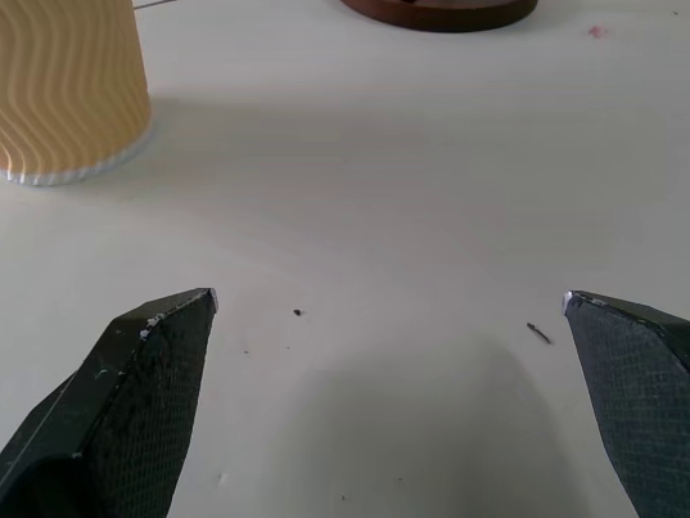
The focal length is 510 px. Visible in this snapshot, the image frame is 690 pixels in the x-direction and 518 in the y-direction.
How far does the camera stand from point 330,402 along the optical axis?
4.10 inches

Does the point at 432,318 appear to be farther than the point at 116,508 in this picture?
Yes

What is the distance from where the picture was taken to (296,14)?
22.1cm

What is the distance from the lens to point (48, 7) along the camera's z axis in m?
0.12

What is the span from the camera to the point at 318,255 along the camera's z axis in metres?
0.13

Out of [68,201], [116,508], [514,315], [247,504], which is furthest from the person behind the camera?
[68,201]

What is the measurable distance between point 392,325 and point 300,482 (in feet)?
0.13

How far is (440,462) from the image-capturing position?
9.7 cm

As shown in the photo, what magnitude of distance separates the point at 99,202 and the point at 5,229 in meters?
0.03

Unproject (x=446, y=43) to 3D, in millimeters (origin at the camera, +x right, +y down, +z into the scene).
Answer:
(40, -86, 202)

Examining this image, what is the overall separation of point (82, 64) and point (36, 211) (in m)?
0.04

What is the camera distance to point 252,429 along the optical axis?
3.88 inches

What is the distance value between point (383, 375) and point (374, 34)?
0.504 ft

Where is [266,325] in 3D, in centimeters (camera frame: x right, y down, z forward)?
(-1.8, 1.5, 11.6)

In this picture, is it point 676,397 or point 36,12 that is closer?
point 676,397

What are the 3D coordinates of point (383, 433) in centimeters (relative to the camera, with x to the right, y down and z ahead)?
(0.8, 3.5, 10.0)

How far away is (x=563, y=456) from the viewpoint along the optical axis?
0.09m

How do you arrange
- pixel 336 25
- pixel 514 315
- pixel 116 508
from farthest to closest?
1. pixel 336 25
2. pixel 514 315
3. pixel 116 508

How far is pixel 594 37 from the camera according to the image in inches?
8.15

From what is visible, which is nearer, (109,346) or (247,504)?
(109,346)

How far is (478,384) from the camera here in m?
0.11
